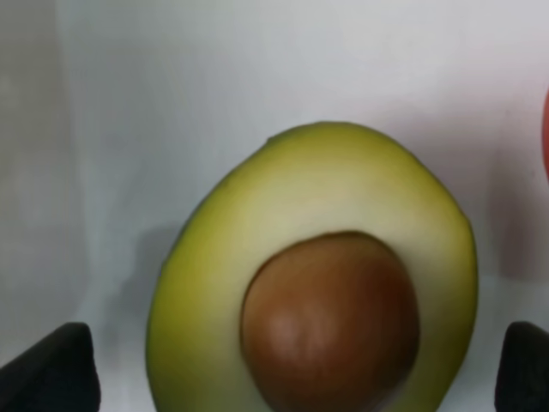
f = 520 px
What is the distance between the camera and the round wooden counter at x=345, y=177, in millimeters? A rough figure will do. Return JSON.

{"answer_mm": null}

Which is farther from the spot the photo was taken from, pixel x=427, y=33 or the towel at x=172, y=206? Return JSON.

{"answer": null}

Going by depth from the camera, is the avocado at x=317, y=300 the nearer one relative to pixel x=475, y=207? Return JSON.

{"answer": true}

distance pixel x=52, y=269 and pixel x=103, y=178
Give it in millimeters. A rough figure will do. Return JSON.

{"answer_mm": 28}

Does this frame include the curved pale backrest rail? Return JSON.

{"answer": false}

